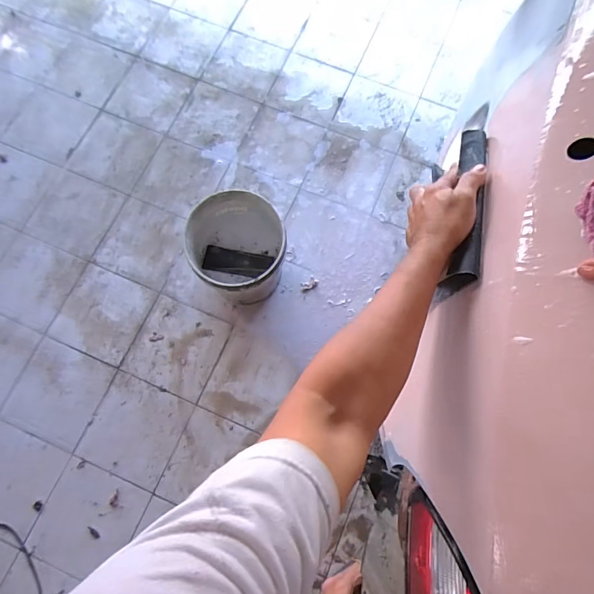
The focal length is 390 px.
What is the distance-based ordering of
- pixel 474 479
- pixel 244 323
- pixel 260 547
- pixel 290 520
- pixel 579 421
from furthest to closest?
1. pixel 244 323
2. pixel 474 479
3. pixel 579 421
4. pixel 290 520
5. pixel 260 547

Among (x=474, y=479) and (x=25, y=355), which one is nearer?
(x=474, y=479)

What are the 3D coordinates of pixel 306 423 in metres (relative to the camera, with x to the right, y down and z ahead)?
(0.007, 0.097, 0.301)

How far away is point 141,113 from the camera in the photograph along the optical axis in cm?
162.1

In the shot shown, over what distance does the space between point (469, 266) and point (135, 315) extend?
1238 mm

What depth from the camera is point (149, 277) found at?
4.724ft

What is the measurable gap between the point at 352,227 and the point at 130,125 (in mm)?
1003

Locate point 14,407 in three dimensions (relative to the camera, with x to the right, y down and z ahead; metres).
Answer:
(-0.943, 0.368, 1.301)

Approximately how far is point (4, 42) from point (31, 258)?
1072 mm

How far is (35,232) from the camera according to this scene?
1.459 m

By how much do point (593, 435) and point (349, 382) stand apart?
195 millimetres

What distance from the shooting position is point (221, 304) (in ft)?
4.644

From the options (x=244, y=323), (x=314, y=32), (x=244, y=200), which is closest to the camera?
(x=244, y=200)

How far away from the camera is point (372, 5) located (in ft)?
5.789

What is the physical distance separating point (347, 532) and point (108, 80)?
1.973 meters

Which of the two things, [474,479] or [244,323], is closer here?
[474,479]

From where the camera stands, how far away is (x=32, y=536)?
1203 mm

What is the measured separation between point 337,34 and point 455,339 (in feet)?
5.832

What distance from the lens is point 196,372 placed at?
4.423 ft

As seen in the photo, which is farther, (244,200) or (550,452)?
(244,200)

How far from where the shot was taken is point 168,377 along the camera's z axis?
1.336 m

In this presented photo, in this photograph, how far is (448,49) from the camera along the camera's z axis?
171.8cm

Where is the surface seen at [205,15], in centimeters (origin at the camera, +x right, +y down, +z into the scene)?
(-41.3, -127.0, 176.2)
